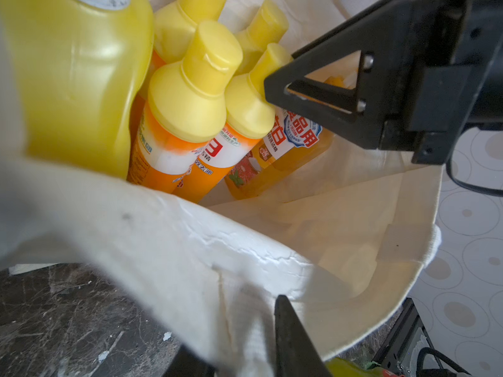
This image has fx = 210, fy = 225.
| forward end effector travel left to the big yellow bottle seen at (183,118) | 71 mm. |
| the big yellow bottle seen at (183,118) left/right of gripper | Left. |
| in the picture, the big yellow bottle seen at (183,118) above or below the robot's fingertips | Above. |
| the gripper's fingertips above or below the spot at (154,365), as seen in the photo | Above. |
